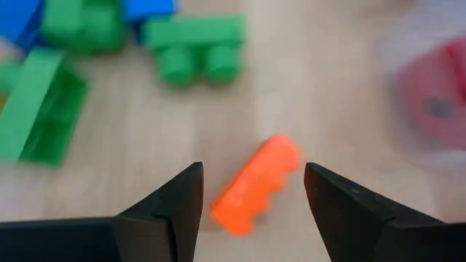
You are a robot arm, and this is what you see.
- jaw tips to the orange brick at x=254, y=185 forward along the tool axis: 0.009 m
